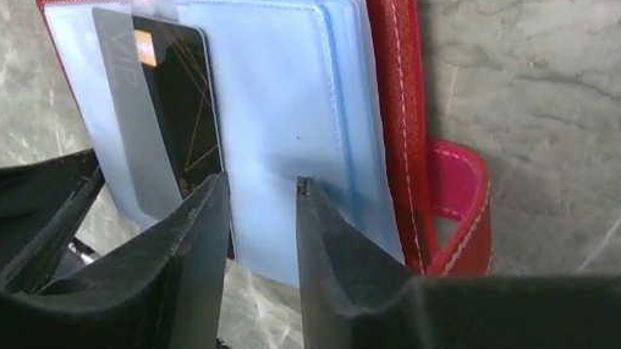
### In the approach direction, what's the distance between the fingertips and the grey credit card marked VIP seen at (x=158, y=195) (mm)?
Around 26 millimetres

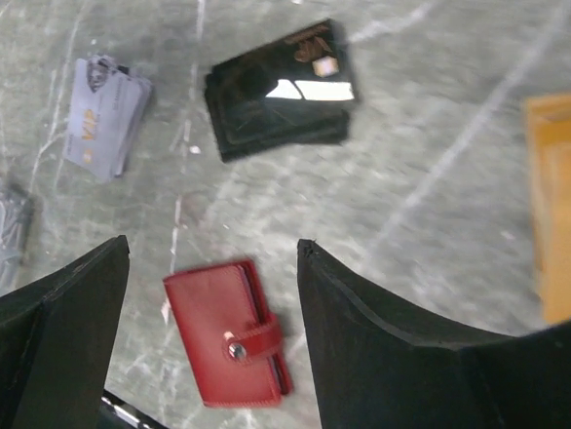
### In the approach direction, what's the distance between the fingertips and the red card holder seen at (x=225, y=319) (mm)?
Around 46 millimetres

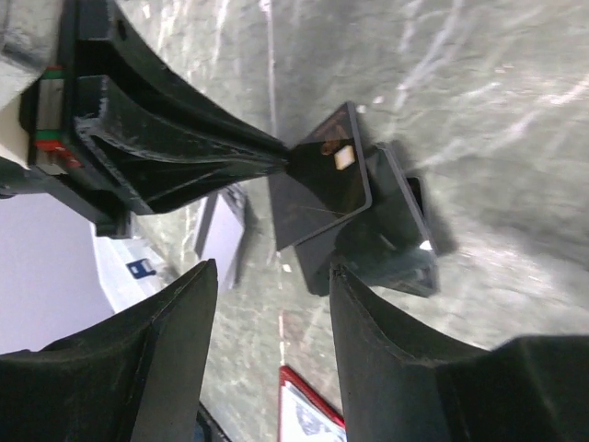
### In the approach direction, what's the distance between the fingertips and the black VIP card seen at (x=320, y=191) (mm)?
Around 64 millimetres

